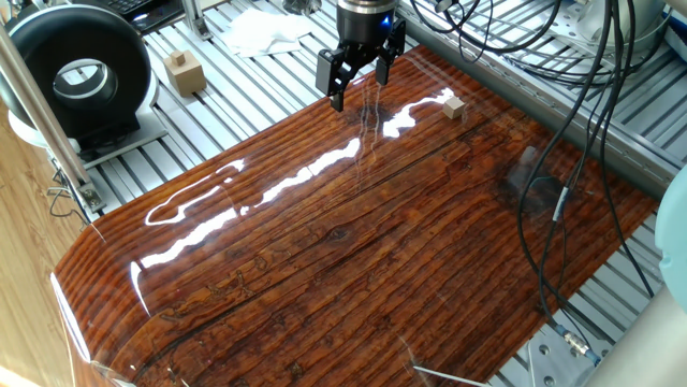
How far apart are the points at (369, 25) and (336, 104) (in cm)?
13.4
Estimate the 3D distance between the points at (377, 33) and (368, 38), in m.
0.01
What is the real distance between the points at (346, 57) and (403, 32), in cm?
10.4
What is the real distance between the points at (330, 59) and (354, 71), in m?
0.05
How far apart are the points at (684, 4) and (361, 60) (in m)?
0.38
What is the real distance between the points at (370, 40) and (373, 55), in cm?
6.0
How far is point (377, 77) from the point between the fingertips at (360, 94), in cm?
4.3
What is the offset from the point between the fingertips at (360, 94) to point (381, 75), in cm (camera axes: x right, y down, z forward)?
3.3, -2.9, 0.7
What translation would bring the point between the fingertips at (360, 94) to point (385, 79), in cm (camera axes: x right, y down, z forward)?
3.9, -2.3, 0.3
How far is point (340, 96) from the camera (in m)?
0.70
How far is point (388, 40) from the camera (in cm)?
72.5
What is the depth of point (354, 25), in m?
0.61
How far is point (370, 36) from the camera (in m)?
0.62
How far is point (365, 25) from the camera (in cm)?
61.1
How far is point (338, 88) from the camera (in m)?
0.68
